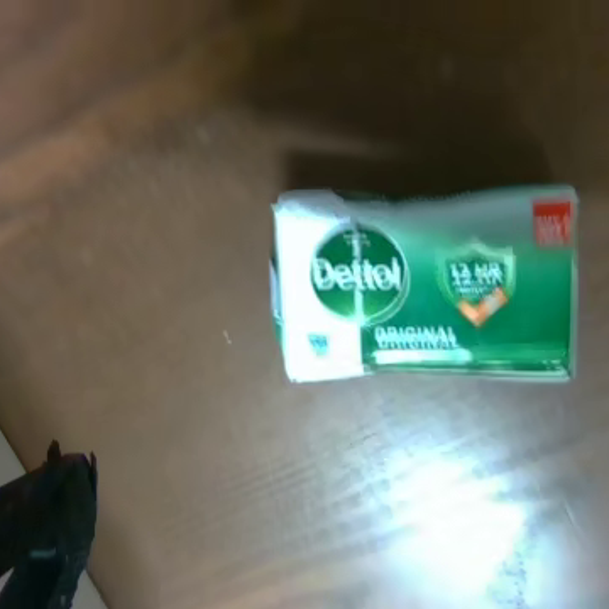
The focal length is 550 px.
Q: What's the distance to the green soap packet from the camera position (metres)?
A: 0.153 m
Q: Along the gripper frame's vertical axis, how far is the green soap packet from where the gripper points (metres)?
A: up 0.012 m
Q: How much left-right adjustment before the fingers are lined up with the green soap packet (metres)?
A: right 0.016 m
